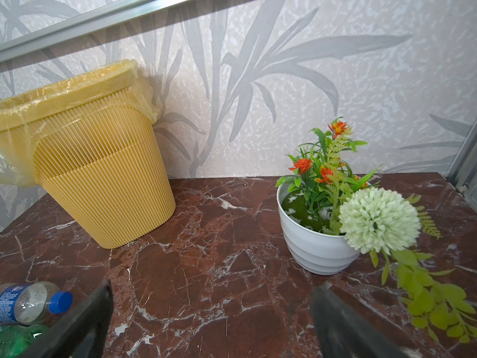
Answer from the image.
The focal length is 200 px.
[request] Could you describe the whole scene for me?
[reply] A yellow ribbed bin with a plastic liner and a white pot of flowers sit on a dark reddish-brown marbled surface. Plastic bottles lie at the lower left, and the wall behind is covered in pale wallpaper with a grey leaf pattern. Dark gripper fingers show at the bottom edge.
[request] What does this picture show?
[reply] It shows a marbled surface with a lined yellow bin, a potted flower arrangement and some plastic bottles, seen from behind a gripper.
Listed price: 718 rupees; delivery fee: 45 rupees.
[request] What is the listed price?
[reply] The listed price is 718 rupees.
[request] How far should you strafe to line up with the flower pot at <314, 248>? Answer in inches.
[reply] The lateral shift required before the jaws line up with the flower pot at <314, 248> is 5.5 inches right.
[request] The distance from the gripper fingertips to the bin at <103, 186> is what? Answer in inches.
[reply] Measured from the fingertips, the bin at <103, 186> is 12.7 inches away.
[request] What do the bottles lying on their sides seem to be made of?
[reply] Clear and green plastic
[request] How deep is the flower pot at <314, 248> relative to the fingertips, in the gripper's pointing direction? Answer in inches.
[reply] In the pointing direction, the distance still to close between the jaws and the flower pot at <314, 248> is 5.2 inches.
